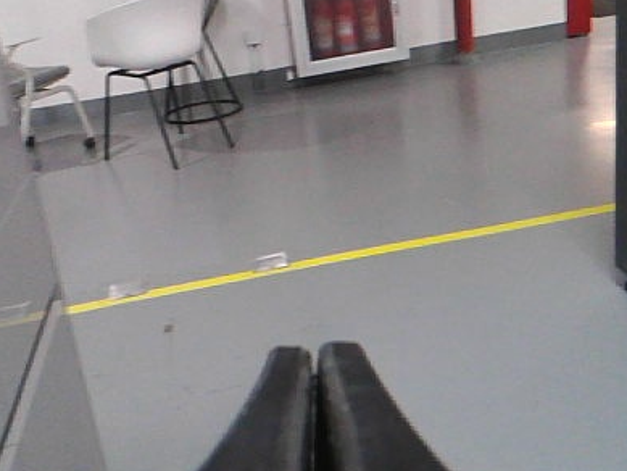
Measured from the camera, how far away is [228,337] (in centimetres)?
209.1

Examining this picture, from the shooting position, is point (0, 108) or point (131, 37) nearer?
point (0, 108)

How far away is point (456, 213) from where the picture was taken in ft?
8.677

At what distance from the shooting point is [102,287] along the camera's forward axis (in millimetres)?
2494

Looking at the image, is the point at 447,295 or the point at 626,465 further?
the point at 447,295

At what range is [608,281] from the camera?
2087mm

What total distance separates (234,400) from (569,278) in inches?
37.17

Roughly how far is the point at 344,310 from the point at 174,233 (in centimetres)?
93.5

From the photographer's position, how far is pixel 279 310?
7.174 feet

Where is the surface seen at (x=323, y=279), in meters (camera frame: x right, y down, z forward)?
(0.027, 0.128, 2.322)

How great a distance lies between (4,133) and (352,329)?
1.125 metres

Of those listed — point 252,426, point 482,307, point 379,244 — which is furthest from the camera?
point 379,244

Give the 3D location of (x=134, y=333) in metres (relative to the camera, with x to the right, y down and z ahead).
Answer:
(-0.487, 0.264, 2.185)

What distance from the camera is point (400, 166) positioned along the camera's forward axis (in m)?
3.172

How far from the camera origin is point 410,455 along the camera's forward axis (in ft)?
0.286

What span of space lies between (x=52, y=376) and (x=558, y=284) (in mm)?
1383

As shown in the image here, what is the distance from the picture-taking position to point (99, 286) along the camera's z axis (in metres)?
2.512
